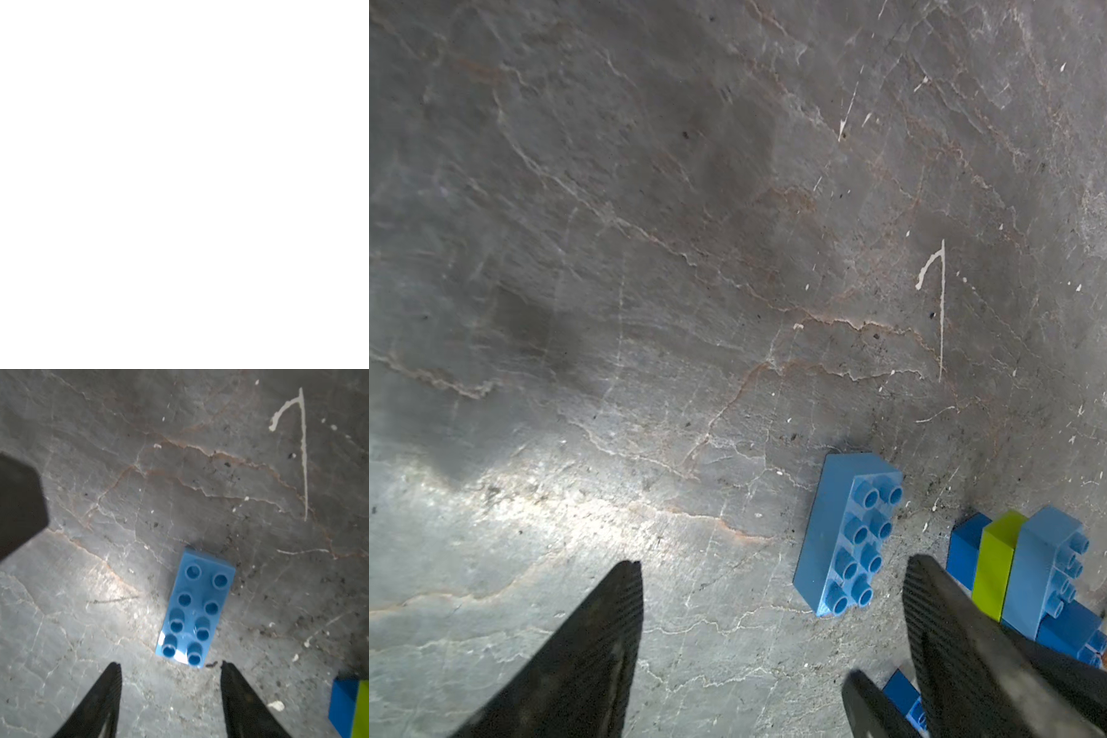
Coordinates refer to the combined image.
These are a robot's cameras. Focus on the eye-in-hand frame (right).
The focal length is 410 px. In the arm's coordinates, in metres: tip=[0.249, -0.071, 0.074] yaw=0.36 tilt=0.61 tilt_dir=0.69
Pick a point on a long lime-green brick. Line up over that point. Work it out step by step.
Long lime-green brick: at (994, 561)
Going straight down, the gripper lands at: (673, 461)
Gap right in the image: about 0.179 m
Gap up in the image: about -0.106 m
Image right, in the arm's axes = (cos(yaw), sin(yaw)) = (cos(0.36), sin(0.36)) = (0.936, 0.352)
Image up, in the arm's axes = (-sin(yaw), cos(yaw)) = (-0.352, 0.936)
Move = gap right * image right + gap up * image up = 0.179 * (0.936, 0.352) + (-0.106) * (-0.352, 0.936) = (0.205, -0.036) m
Goal = tip + move = (0.249, -0.071) + (0.205, -0.036) = (0.454, -0.107) m
Length of the move = sqrt(0.205^2 + (-0.036)^2) = 0.208 m
Lined up to begin with (within 0.02 m)? 0.208 >= 0.02, so no
